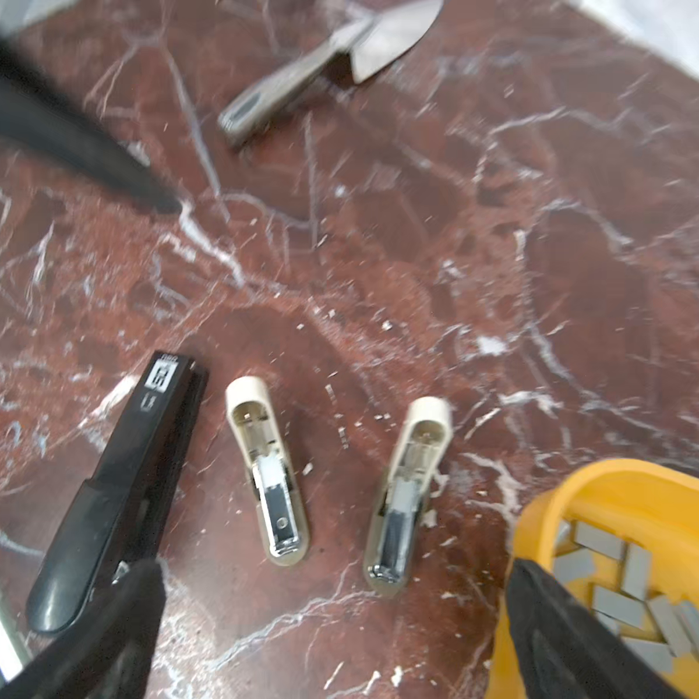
1. After rotating the frame by 180°, which direction from the grey trowel at <289, 85>, right or left, would you look to find the staples at <634, 588>?
Left.
2. If you cut the photo in half but wanted to keep the black stapler at <124, 491>, which half would you keep, right or left?
Left.
3. First claim: the black stapler at <124, 491> is closer to the camera than the grey trowel at <289, 85>. Second claim: the grey trowel at <289, 85> is closer to the camera than the black stapler at <124, 491>. Which should be accepted, the first claim or the second claim?
The first claim.
4. As a shutter curtain closes across the frame starting from the right, which is hidden last, the staples at <634, 588> or the black stapler at <124, 491>?
The black stapler.
